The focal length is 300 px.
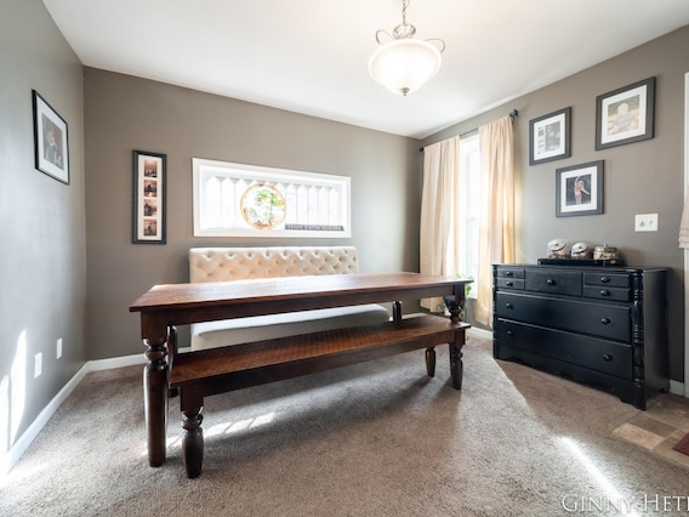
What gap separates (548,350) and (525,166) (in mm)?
1863

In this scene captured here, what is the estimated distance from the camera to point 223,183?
342cm

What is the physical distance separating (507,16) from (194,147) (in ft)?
9.61

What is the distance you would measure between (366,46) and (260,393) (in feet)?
9.24

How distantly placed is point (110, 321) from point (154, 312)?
1.99 metres

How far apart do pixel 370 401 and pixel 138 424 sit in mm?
1444

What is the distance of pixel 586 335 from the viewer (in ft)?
7.25

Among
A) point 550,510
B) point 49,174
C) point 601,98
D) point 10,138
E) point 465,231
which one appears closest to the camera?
point 550,510

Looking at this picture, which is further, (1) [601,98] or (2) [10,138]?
(1) [601,98]

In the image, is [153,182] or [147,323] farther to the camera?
[153,182]

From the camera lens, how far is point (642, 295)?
193 centimetres

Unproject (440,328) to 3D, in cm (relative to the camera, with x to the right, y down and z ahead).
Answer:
(70, 50, 216)

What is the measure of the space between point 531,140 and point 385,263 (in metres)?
2.26

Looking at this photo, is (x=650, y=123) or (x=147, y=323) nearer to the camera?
(x=147, y=323)

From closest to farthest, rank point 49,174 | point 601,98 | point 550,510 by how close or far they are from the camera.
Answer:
1. point 550,510
2. point 49,174
3. point 601,98

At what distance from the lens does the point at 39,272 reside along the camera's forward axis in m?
1.99

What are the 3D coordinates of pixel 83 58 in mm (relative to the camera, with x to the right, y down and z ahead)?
(-2212, -1700, 2719)

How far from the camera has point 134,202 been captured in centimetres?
296

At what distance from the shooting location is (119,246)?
9.59 feet

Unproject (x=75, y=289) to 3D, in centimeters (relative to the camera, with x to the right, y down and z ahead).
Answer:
(-217, 25, 260)

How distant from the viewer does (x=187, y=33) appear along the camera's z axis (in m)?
2.34

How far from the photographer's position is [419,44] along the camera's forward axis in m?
1.64

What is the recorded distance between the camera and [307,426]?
1829 millimetres
